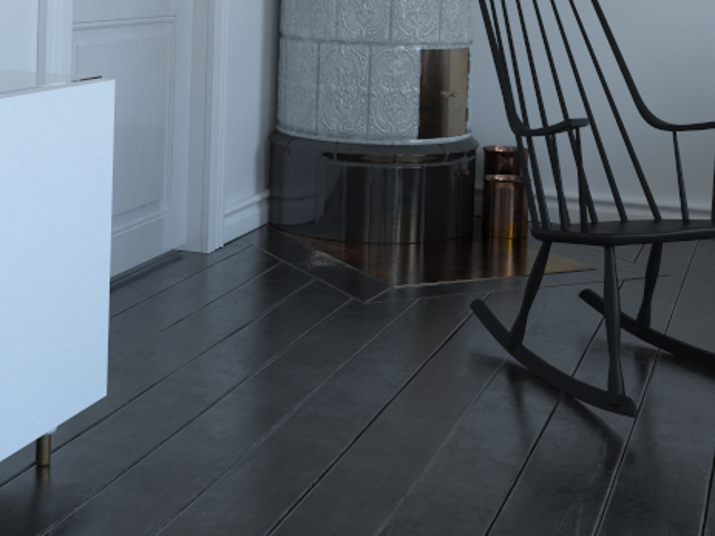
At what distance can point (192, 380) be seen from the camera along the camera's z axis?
126 inches

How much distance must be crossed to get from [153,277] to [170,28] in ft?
2.52

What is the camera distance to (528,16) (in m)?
5.05

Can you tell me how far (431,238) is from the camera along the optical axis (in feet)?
15.6

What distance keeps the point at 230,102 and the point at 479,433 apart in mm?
1957

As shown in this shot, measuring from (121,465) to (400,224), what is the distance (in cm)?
216

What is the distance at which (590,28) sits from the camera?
500cm

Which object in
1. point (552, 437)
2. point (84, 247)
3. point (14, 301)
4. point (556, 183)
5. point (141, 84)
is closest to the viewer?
point (14, 301)

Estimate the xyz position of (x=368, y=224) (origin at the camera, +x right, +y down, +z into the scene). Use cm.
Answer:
(4, -15, 468)

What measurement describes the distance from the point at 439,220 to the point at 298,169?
1.69 ft

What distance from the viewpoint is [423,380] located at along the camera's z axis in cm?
327

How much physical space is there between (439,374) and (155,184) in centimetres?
129

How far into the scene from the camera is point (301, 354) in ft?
11.3

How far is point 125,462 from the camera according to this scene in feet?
8.87

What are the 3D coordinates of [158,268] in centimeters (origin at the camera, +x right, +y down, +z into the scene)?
(-61, 0, 424)

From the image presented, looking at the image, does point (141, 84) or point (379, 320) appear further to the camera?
point (141, 84)

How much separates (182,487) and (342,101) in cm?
226

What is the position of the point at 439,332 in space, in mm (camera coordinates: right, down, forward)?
(213, 163, 3670)

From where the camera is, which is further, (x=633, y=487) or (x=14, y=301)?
(x=633, y=487)

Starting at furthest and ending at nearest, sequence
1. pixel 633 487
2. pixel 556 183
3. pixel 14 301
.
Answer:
pixel 556 183 → pixel 633 487 → pixel 14 301

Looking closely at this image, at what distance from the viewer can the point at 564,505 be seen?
8.55 feet

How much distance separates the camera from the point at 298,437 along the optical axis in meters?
2.88

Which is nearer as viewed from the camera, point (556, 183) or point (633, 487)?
point (633, 487)
